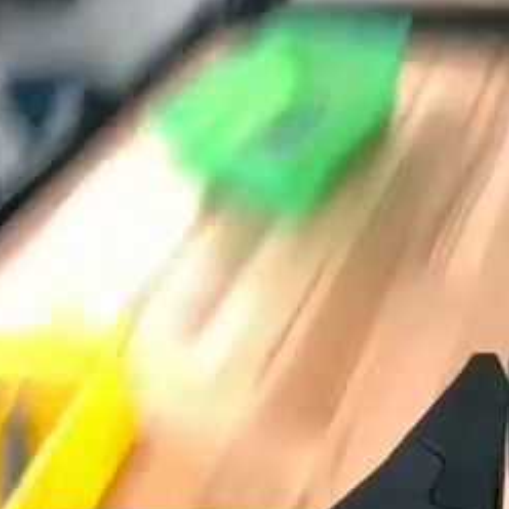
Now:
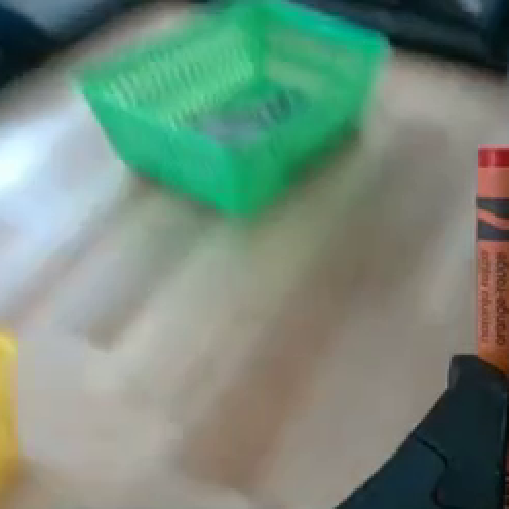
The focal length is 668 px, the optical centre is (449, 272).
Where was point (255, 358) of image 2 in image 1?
[317, 332]
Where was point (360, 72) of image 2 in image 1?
[381, 70]
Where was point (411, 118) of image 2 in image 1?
[438, 101]
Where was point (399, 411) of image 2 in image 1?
[441, 361]
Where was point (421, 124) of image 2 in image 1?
[448, 105]
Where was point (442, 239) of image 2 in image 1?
[471, 207]
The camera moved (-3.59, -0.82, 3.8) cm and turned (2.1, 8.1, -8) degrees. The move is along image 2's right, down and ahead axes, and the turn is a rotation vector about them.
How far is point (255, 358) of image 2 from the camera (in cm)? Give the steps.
Same point in image 1: (317, 332)
Lens distortion: small
Without the rotation = (317, 332) rotated by (-2.1, -8.1, 8) degrees = (206, 333)
Shift in x = 206 − 255 = -49 px
Pixels from centre = 206 − 449 = -243 px
Depth = (focal length × move right − pixels from centre × move ahead) ÷ shift = (668 × (-3.59) − (-243) × 3.8) ÷ (-49) = (-2398.12 − (-923.4)) ÷ (-49) = -1474.72 ÷ (-49) = 30.1 cm
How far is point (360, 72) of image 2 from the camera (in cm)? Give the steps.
Same point in image 1: (381, 70)
Lens distortion: small
Without the rotation = (381, 70) rotated by (-2.1, -8.1, 8) degrees = (313, 78)
Shift in x = 313 − 360 = -47 px
Pixels from centre = 313 − 449 = -136 px
Depth = (focal length × move right − pixels from centre × move ahead) ÷ shift = (668 × (-3.59) − (-136) × 3.8) ÷ (-47) = (-2398.12 − (-516.8)) ÷ (-47) = -1881.32 ÷ (-47) = 40.0 cm
